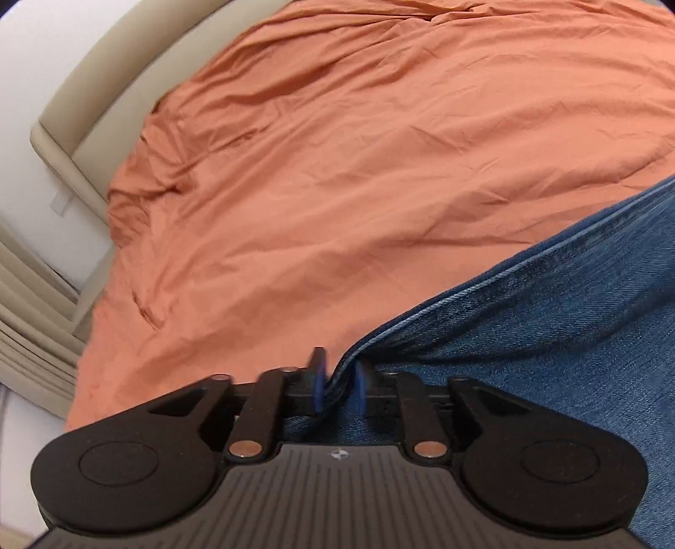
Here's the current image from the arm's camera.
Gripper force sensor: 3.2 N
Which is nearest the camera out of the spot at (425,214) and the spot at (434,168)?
The spot at (425,214) sits closer.
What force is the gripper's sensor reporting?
3.2 N
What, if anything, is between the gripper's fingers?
The gripper is pinching the edge of a piece of blue denim fabric.
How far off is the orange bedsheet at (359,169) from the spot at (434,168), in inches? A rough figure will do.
Close to 3 inches.
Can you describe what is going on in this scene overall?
A black two-fingered gripper is working above a bed covered with a wrinkled orange sheet, and a piece of blue denim is caught at its fingertips. A beige headboard, a pale wall and part of a beige curtain are visible at the left.
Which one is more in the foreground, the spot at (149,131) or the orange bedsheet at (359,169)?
The orange bedsheet at (359,169) sits closer.
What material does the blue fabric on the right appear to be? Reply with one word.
Denim
